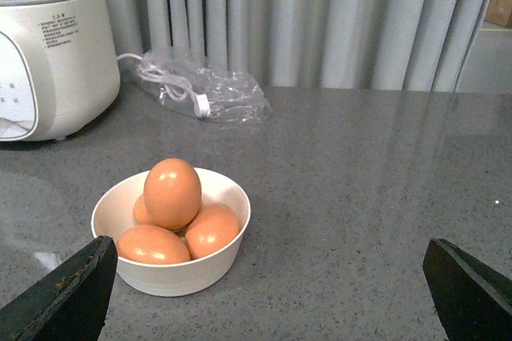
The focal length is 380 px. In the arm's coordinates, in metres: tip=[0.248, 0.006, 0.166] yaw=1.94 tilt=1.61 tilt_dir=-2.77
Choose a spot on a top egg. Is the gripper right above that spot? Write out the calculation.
Top egg: at (172, 192)
Spot straight below the gripper: below the image
Offset right in the image ~ -0.054 m
Offset up in the image ~ 0.149 m
Image right, in the arm's axes = (cos(yaw), sin(yaw)) = (cos(1.94), sin(1.94)) = (-0.361, 0.933)
Image up, in the arm's axes = (-sin(yaw), cos(yaw)) = (-0.933, -0.361)
Move = offset right * image right + offset up * image up = -0.054 * (-0.361, 0.933) + 0.149 * (-0.933, -0.361) = (-0.120, -0.104) m
New position = tip + move = (0.248, 0.006) + (-0.120, -0.104) = (0.128, -0.098) m
Length of the move = sqrt((-0.120)**2 + (-0.104)**2) = 0.159 m
Lined up (within 0.02 m)? 0.159 >= 0.02, so no
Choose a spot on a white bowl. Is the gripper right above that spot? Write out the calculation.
White bowl: at (203, 268)
Spot straight below the gripper: below the image
Offset right in the image ~ -0.031 m
Offset up in the image ~ 0.112 m
Image right, in the arm's axes = (cos(yaw), sin(yaw)) = (cos(1.94), sin(1.94)) = (-0.361, 0.933)
Image up, in the arm's axes = (-sin(yaw), cos(yaw)) = (-0.933, -0.361)
Move = offset right * image right + offset up * image up = -0.031 * (-0.361, 0.933) + 0.112 * (-0.933, -0.361) = (-0.093, -0.069) m
New position = tip + move = (0.248, 0.006) + (-0.093, -0.069) = (0.155, -0.063) m
Length of the move = sqrt((-0.093)**2 + (-0.069)**2) = 0.116 m
Lined up (within 0.02 m)? 0.116 >= 0.02, so no
